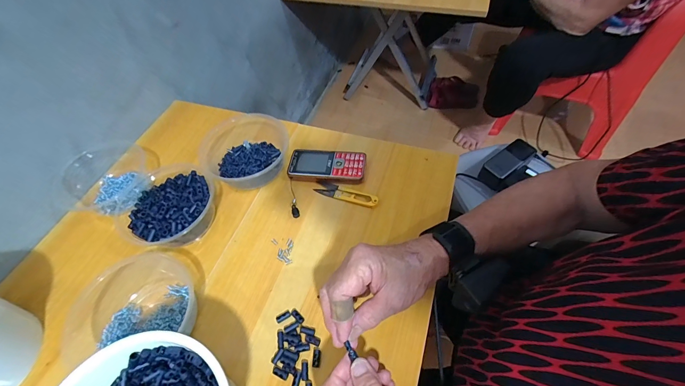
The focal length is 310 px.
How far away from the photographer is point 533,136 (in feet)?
3.857

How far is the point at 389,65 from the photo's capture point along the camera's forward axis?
1.486m

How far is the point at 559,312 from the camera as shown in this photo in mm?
269

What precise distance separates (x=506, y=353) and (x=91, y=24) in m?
0.722

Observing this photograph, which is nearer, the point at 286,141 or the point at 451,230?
the point at 451,230

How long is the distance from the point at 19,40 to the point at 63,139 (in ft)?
0.455

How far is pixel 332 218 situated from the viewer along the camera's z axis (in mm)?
470

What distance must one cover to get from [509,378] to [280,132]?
19.00 inches

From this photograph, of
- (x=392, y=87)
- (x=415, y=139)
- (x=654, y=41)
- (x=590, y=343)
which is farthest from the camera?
(x=392, y=87)

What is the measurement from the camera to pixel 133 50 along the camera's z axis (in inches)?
22.00

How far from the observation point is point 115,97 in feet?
1.797

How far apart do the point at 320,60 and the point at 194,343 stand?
1.278 metres

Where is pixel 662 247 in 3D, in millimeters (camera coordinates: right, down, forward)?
(243, 41, 233)

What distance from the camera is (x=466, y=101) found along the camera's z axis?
130.3 cm

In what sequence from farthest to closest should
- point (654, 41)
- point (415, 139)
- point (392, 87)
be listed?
point (392, 87) → point (415, 139) → point (654, 41)

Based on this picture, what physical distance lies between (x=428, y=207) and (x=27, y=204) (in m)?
0.605

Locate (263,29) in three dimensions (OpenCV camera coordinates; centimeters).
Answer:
(-23.6, -49.1, 92.1)

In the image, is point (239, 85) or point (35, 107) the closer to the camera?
point (35, 107)

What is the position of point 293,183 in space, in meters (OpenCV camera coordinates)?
(-0.082, -0.017, 0.513)

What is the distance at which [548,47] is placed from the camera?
764 millimetres

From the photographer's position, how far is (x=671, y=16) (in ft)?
2.492

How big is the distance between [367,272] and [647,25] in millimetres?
1031

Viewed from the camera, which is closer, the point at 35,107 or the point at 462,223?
the point at 462,223
